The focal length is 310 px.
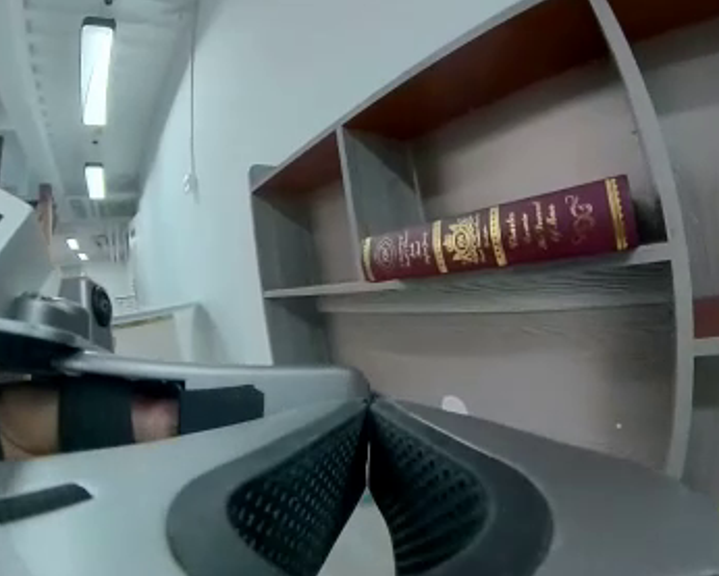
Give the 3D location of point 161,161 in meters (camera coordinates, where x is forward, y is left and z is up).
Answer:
(2.076, 1.539, 0.938)

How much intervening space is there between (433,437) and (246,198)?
988 millimetres

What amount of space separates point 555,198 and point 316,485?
0.643 ft

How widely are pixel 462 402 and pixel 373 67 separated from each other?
584mm

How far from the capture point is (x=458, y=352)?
17.40 inches

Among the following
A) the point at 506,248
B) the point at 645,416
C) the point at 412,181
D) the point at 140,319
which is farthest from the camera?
the point at 140,319

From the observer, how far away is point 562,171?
0.29 meters

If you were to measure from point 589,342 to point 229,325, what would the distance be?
1.20m

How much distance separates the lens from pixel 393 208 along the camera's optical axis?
1.347ft

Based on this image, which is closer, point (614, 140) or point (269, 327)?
point (614, 140)

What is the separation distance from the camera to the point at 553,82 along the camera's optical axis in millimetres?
273

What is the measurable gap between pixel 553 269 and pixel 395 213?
0.818 ft

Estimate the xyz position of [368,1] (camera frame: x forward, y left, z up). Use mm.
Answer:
(452, -11, 540)

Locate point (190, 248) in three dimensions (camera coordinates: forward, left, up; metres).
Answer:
(1.532, 0.889, 0.193)

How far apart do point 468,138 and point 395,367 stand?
1.274 feet

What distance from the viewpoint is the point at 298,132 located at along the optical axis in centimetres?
67.6

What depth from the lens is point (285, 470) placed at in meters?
0.07

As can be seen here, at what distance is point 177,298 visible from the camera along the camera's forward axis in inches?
76.14

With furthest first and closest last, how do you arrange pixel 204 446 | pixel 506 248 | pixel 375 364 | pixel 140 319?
pixel 140 319 > pixel 375 364 > pixel 506 248 > pixel 204 446

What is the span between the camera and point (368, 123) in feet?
1.20

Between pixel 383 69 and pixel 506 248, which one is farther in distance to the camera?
pixel 383 69

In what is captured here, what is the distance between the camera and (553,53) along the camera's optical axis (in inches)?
8.96

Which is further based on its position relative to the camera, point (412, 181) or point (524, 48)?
point (412, 181)
